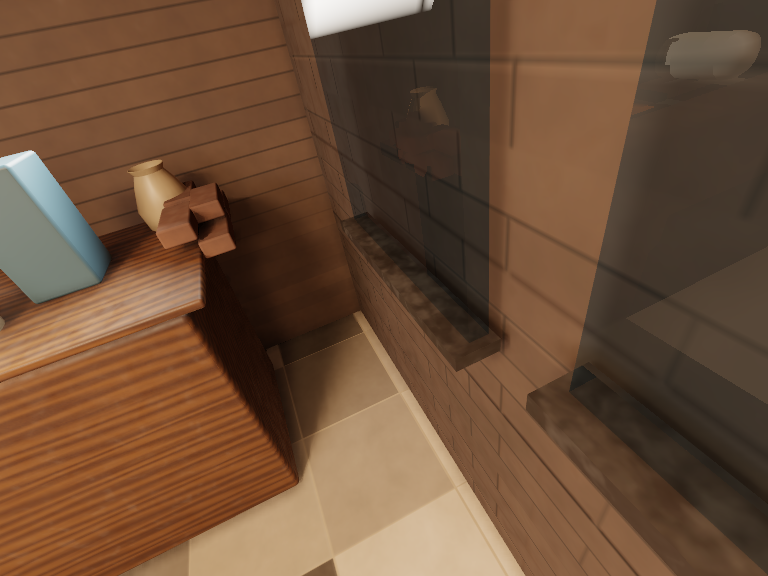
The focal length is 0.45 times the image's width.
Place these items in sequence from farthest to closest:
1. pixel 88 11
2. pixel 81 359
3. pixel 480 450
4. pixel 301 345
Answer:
pixel 301 345 → pixel 88 11 → pixel 480 450 → pixel 81 359

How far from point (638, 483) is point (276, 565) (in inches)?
54.75

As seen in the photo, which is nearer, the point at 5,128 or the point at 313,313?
the point at 5,128

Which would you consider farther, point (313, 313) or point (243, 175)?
point (313, 313)

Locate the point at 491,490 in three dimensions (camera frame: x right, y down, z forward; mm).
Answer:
(338, 637, 1131)

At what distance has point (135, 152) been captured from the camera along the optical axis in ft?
4.720

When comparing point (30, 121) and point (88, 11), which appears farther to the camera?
point (30, 121)

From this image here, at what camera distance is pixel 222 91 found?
1.450 m

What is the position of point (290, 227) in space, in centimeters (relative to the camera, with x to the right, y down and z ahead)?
(-48.1, -31.1, 184.9)

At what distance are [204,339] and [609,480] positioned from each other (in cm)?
96.0

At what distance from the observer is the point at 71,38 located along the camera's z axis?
1.213 metres

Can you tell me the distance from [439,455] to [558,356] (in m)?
1.106

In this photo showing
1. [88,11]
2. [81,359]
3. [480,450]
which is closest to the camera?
[81,359]

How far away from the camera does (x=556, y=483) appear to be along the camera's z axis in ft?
2.325

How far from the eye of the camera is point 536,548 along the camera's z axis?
0.950 metres

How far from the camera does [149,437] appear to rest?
3.494 ft

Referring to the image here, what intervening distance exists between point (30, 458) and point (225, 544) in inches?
29.12

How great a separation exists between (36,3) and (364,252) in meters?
1.351

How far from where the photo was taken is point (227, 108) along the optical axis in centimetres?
148.5

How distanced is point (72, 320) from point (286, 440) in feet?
3.027

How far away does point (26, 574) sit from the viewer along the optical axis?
3.757 ft

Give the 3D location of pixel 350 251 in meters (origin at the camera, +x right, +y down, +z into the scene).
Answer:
(-0.173, -0.189, 1.861)

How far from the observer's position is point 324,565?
1.250 meters
